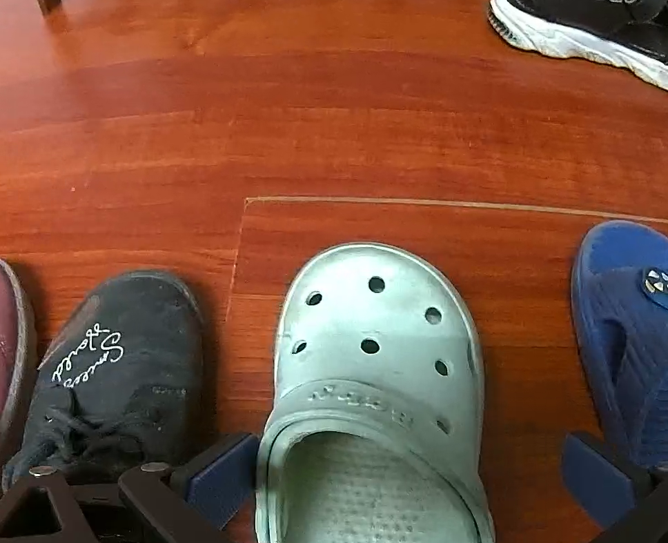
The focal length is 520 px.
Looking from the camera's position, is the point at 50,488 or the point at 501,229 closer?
the point at 50,488

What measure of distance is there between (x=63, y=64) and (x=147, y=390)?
313mm

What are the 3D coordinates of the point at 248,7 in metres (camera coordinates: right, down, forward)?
(-0.074, -0.209, 0.369)

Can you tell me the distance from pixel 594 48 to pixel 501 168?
15.1 centimetres

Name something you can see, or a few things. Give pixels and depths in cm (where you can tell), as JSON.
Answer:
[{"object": "red-brown wood tabletop", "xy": [335, 86], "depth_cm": 31.2}, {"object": "black lace-up shoe", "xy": [122, 368]}, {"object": "green clog", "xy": [374, 368]}]

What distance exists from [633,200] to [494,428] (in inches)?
6.52

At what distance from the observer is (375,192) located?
0.266 meters

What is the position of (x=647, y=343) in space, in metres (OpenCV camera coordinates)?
(0.119, 0.026, 0.169)

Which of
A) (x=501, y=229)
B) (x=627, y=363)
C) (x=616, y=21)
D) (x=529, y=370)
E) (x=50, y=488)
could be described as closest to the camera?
(x=50, y=488)

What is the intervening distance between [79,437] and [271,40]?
0.956 feet

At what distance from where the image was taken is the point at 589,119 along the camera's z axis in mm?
299

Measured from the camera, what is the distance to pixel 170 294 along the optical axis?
8.12 inches

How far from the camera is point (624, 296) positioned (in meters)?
0.187

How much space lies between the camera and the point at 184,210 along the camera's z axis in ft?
0.867

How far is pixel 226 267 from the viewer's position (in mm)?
245

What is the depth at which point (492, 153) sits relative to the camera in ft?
0.920

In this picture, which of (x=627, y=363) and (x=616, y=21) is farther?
(x=616, y=21)

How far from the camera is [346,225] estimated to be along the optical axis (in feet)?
0.839
